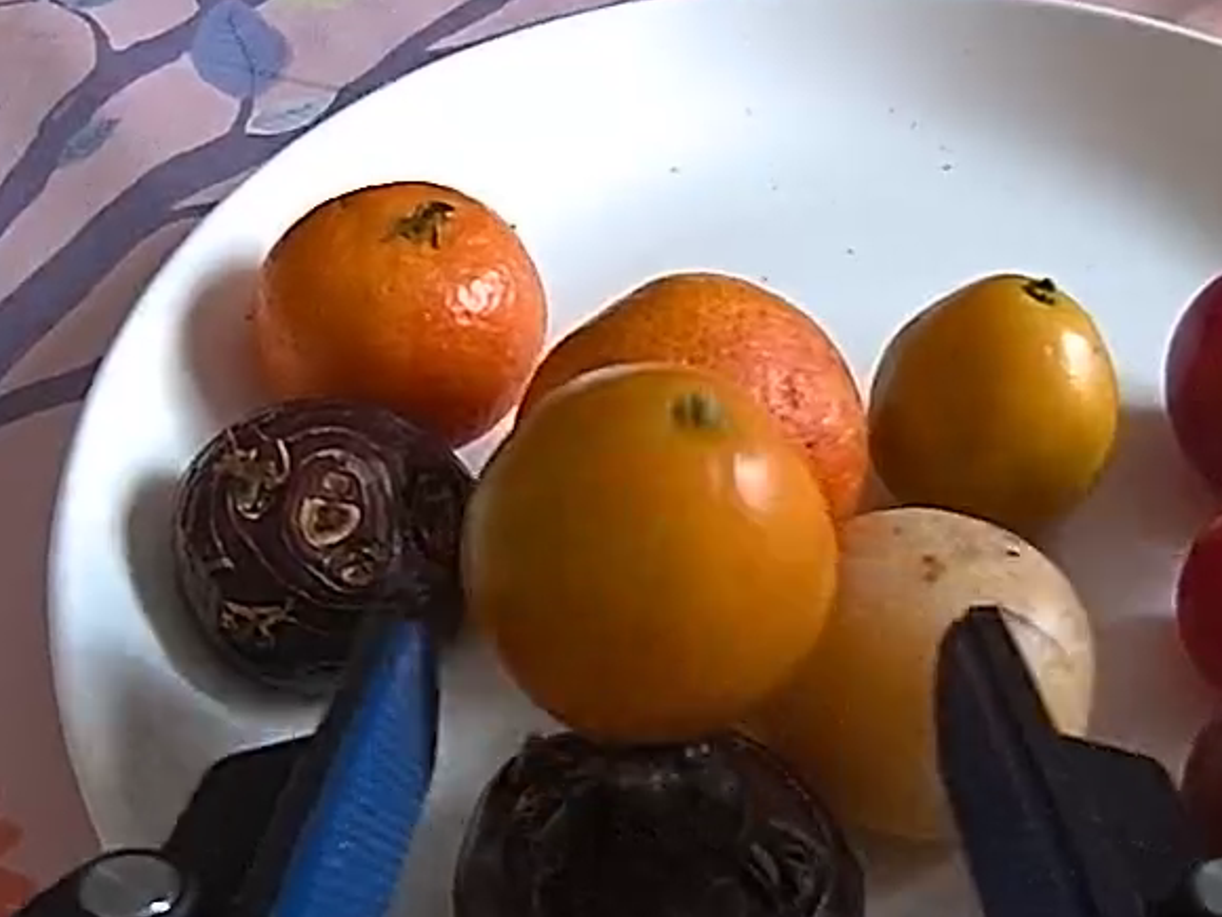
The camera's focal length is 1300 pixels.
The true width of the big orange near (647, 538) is 3.7 cm.
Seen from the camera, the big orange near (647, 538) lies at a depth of 12.3 cm.
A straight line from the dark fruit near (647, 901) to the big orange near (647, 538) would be 3.7 cm long.
